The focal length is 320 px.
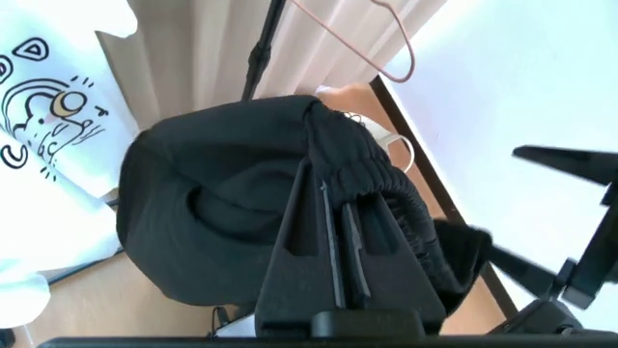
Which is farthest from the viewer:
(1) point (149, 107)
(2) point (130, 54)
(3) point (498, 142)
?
(3) point (498, 142)

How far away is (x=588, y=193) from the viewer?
42.26 inches

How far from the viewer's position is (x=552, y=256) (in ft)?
4.105

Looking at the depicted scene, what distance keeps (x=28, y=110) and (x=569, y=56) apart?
53.40 inches

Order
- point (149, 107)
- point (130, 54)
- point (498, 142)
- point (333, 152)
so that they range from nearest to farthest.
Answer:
point (333, 152) < point (130, 54) < point (149, 107) < point (498, 142)

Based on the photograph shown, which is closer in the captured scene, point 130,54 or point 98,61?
point 98,61

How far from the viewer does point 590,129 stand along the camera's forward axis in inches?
39.57

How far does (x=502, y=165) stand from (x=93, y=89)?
1399mm

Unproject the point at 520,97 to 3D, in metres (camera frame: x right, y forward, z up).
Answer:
(0.781, 1.140, 0.281)

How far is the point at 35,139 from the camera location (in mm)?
459

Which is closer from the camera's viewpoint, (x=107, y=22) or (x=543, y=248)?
(x=107, y=22)

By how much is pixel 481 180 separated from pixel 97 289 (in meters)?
1.560

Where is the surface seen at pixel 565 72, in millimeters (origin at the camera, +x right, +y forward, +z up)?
(833, 1008, 329)

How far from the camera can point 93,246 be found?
668 mm

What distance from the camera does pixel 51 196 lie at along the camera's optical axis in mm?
440

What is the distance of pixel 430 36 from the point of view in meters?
1.347

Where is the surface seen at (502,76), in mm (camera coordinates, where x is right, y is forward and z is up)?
(732, 1168, 363)

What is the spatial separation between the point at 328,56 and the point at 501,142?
2.528 ft

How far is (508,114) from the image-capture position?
120.1 centimetres

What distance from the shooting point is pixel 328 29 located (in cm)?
94.9

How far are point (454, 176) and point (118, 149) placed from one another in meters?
1.390

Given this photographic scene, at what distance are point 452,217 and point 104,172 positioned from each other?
1.492m
